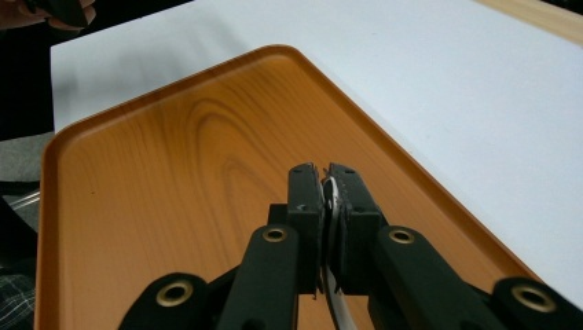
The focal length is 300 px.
> How far does pixel column 358, row 127 lie from the point of view of this shot? Report lengths in inches. Just the number.
10.2
> How far away does pixel column 160, row 95 sit from the point where this was shot? Report lengths in inches. Just the number.
12.3
> What is the Euclidean distance between pixel column 172, row 252 and pixel column 528, row 212? Report lengths in inches. Just the number.
9.6
> Quick one: depth of pixel column 260, row 239? Report lengths in inches. Just the number.
2.7
